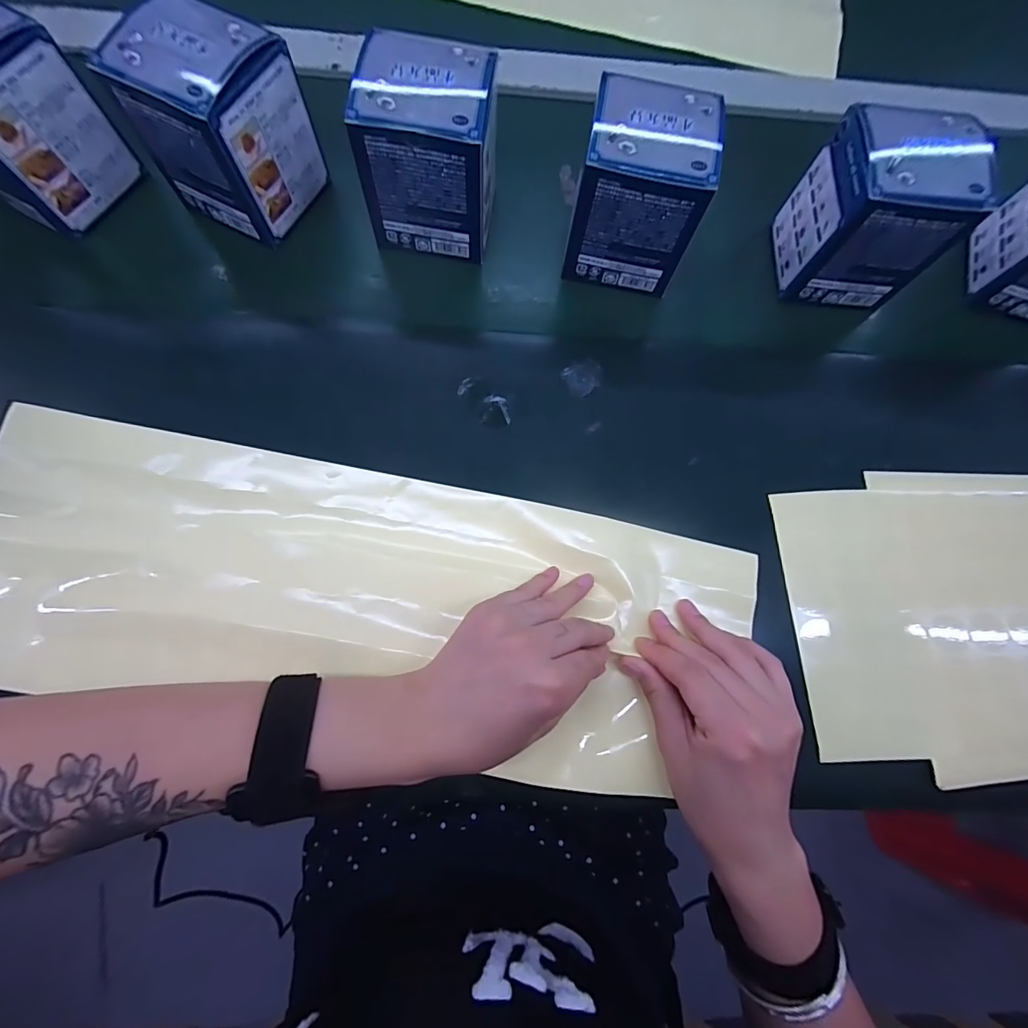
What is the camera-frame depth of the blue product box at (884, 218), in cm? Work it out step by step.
Opposite edges: (780, 207), (994, 206)
Actual size across the line of sight ≈ 15.0 cm
Apparent size = √((994 − 780)² + (207 − 206)²) = 214 px
Focal length ≈ 460 px
Depth = focal length × actual size ÷ apparent size = 460 × 15.0 ÷ 214 = 32.2 cm
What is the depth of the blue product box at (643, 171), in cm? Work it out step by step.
Opposite edges: (668, 83), (627, 290)
Actual size across the line of sight ≈ 14.5 cm
Apparent size = √((668 − 627)² + (290 − 83)²) = 211 px
Depth = focal length × actual size ÷ apparent size = 460 × 14.5 ÷ 211 = 31.6 cm
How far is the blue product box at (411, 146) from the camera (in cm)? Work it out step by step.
Opposite edges: (420, 36), (420, 253)
Actual size across the line of sight ≈ 14.8 cm
Apparent size = 253 − 36 = 217 px
Depth = focal length × actual size ÷ apparent size = 460 × 14.8 ÷ 217 = 31.4 cm
